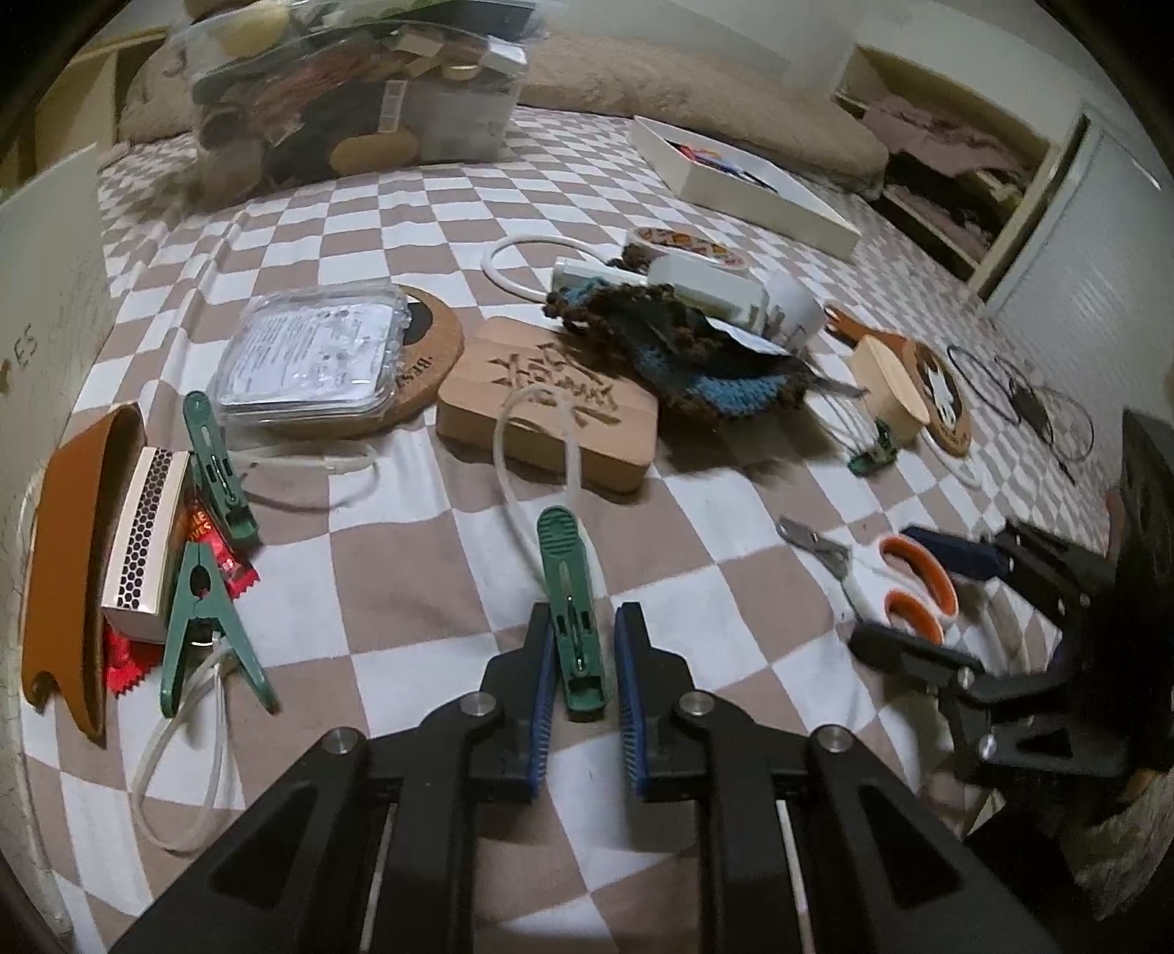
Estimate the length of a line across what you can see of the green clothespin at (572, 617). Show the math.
True span ≈ 5.6 cm
Edge pixels: (555, 506), (588, 717)
Span in the image = sqrt((588 - 555)^2 + (717 - 506)^2) = 214 px
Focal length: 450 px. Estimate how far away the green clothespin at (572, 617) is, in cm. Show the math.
Depth = focal length * true span / span in the image = 450 * 5.6 / 214 = 11.8 cm
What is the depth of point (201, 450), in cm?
10.1
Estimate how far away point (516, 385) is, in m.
0.149
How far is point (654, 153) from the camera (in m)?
0.456
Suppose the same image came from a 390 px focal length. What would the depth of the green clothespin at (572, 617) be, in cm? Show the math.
Depth = focal length * true span / span in the image = 390 * 5.6 / 214 = 10.2 cm
